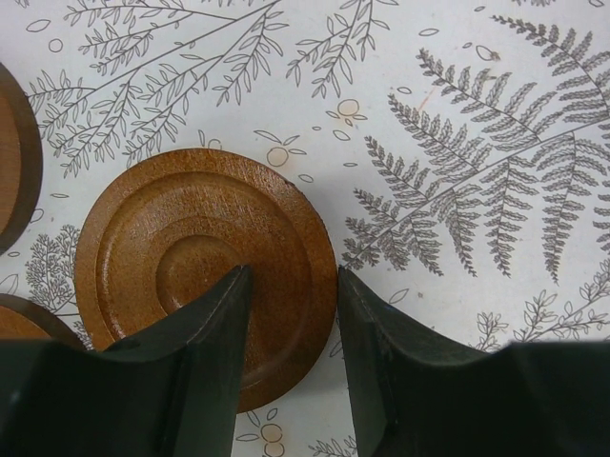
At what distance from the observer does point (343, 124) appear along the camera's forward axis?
147 millimetres

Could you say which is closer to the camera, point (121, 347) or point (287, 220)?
point (121, 347)

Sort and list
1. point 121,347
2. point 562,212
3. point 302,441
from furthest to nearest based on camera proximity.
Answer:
point 302,441 → point 562,212 → point 121,347

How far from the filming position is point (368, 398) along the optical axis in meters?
0.08

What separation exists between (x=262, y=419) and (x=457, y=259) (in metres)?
0.11

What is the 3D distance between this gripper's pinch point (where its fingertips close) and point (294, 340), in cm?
2.6

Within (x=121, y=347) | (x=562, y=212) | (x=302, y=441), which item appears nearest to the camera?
(x=121, y=347)

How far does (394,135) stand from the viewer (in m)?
0.14

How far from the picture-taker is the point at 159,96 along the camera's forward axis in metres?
0.15

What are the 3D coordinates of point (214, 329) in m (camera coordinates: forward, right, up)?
(0.085, -0.019, -0.022)

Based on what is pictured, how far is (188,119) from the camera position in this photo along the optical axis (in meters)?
0.15

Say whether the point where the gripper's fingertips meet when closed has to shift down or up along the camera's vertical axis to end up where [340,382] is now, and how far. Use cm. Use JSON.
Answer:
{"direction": "down", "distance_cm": 4.6}

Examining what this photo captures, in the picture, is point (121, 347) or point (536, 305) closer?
point (121, 347)

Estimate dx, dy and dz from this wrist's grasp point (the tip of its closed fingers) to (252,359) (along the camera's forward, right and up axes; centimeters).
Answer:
(0.5, -1.7, -3.5)

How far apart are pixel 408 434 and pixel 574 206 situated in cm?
12.4

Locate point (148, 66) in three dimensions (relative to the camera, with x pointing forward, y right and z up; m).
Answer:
(0.154, -0.062, 0.069)

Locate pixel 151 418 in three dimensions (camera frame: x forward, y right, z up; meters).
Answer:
(0.055, -0.022, -0.028)

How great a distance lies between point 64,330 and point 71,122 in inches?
3.66

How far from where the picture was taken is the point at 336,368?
6.20 inches

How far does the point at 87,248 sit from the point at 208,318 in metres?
0.09

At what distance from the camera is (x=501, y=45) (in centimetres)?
13.7

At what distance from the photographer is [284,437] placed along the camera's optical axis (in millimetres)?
163

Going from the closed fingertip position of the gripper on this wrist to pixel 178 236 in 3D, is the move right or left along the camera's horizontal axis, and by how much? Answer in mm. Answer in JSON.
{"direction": "left", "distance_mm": 46}

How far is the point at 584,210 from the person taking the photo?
0.457 ft

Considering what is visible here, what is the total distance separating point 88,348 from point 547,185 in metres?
0.21

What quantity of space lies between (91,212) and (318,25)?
0.12 meters
